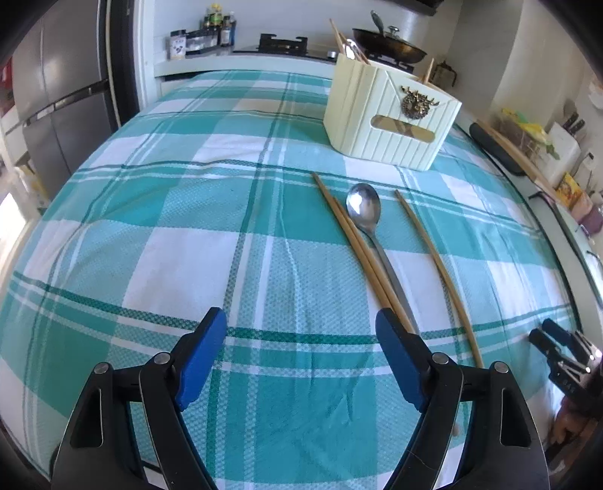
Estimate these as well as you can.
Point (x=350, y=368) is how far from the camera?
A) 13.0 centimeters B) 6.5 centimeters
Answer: A
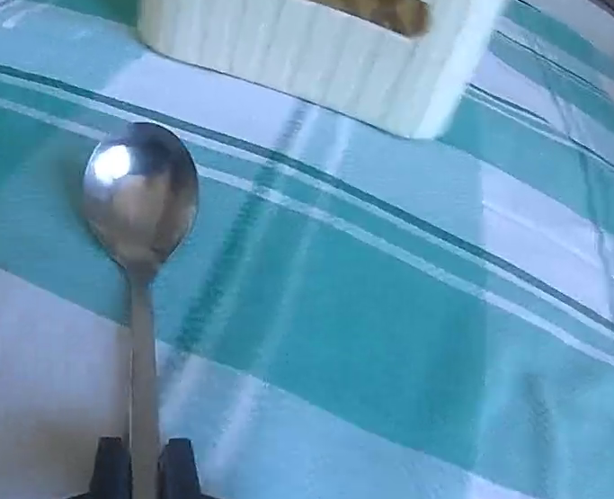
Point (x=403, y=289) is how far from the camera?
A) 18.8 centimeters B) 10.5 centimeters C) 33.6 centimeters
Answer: A
